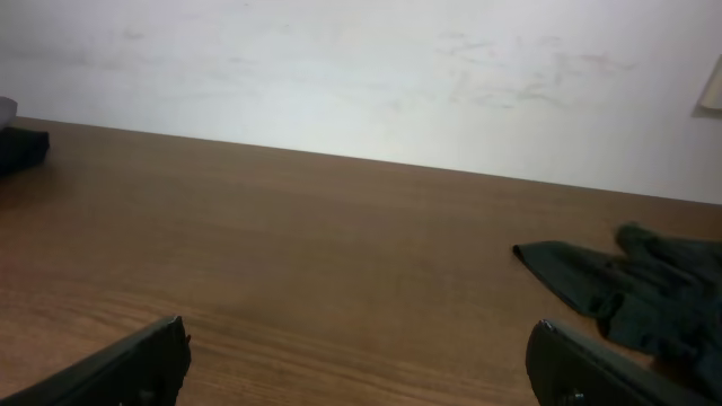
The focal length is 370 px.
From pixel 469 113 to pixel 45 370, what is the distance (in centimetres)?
57.1

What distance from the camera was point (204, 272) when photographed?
366 millimetres

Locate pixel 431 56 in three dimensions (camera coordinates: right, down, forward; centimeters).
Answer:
(11.1, -21.7, 54.7)

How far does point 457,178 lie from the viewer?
590 mm

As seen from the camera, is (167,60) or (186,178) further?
(167,60)

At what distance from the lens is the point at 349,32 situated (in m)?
0.553

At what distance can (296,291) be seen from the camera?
13.80 inches

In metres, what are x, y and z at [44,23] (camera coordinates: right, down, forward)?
(-0.553, -0.316, 0.642)

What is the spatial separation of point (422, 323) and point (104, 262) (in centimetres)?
32.4

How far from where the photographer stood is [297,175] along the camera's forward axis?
57.3cm

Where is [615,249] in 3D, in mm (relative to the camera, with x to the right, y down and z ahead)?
(310, 58, 437)

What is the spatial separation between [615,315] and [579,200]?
27.3cm

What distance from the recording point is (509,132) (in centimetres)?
57.3

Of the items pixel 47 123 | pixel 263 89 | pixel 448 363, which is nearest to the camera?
pixel 448 363

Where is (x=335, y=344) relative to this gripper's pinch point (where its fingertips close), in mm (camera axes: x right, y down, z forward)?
(-18, 82, 204)

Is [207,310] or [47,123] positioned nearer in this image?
[207,310]

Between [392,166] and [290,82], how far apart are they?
0.218 m

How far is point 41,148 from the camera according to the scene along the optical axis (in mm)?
559

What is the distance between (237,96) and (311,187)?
9.28 inches

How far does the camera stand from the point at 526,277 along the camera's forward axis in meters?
0.384

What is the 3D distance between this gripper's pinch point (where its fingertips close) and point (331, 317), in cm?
24.0

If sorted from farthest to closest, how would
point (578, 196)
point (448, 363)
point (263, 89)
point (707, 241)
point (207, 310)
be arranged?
point (263, 89) > point (578, 196) > point (707, 241) > point (207, 310) > point (448, 363)

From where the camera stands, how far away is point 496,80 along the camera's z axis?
544 mm

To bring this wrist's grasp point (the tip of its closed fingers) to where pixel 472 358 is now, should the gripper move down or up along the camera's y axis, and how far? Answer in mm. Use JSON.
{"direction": "down", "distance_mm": 92}

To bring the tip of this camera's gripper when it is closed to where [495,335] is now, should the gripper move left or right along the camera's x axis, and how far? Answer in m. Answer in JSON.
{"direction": "right", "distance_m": 0.120}

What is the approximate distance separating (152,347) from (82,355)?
10.76 inches

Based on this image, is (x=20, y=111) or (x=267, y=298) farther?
(x=20, y=111)
